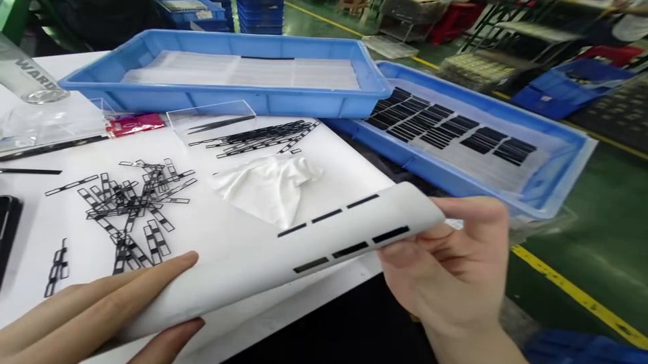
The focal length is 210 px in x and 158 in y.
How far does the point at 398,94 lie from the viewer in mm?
658

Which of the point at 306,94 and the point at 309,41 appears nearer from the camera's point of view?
the point at 306,94

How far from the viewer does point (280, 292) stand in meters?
0.226

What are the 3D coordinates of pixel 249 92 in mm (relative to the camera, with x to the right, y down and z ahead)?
(-129, -204, 341)

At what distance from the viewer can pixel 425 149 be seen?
0.528 m

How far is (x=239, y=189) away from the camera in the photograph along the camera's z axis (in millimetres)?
285

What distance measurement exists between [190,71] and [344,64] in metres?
0.391

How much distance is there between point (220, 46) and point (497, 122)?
30.28 inches

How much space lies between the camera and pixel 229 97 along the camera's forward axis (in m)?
0.343

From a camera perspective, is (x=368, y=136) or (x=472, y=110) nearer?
(x=368, y=136)

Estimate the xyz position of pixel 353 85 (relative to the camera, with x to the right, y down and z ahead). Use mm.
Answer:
(64, -298, 491)

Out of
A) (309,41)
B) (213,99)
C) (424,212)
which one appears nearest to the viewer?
(424,212)

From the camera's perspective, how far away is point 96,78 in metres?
0.336

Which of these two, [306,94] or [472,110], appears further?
[472,110]

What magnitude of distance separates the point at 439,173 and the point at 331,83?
350 millimetres

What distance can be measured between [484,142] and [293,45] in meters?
0.581

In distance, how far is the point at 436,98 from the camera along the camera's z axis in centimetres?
65.1

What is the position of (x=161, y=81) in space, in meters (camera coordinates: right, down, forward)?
(-0.349, -0.289, 0.396)

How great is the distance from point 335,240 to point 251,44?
2.233ft

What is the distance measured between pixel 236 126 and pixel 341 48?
1.415 ft

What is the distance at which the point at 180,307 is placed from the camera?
0.365ft

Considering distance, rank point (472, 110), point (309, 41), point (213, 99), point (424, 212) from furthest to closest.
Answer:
point (472, 110) > point (309, 41) > point (213, 99) > point (424, 212)

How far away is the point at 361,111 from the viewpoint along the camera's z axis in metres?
0.398
